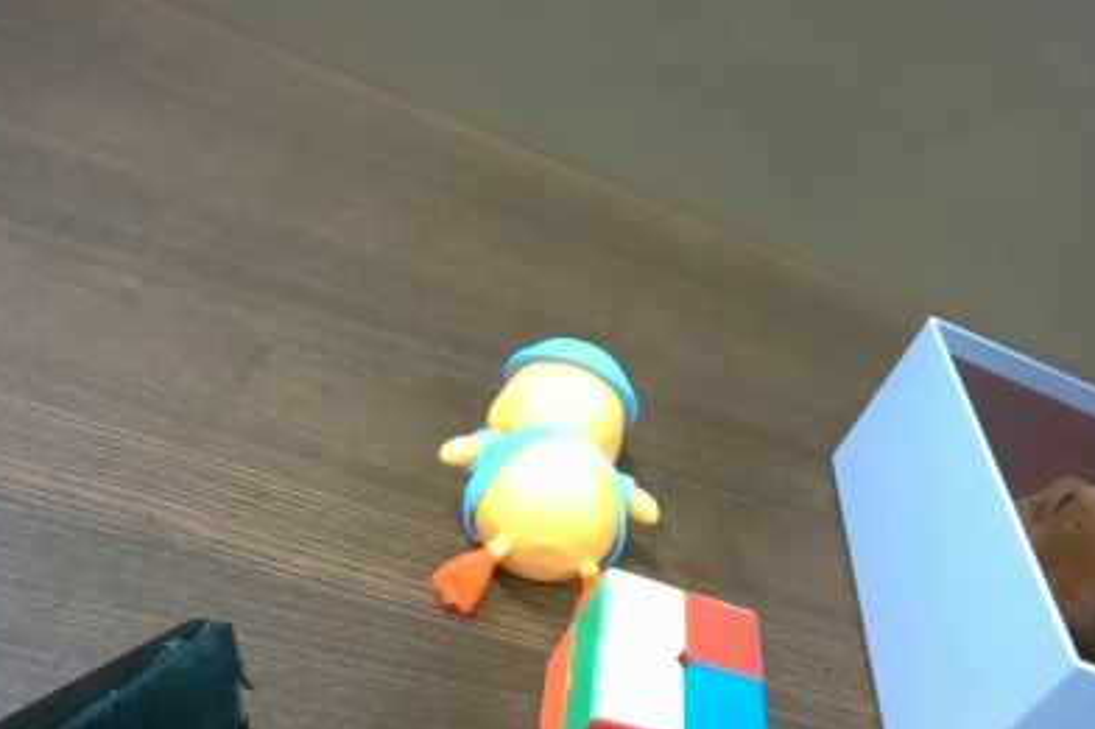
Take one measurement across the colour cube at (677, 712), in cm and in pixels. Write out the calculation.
True size: about 6.5 cm
Edges: (546, 690), (766, 728)
Size in the image = sqrt((766 - 546)^2 + (728 - 690)^2) = 223 px
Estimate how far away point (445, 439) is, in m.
0.348
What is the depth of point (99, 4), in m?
0.506
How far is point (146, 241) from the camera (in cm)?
36.5
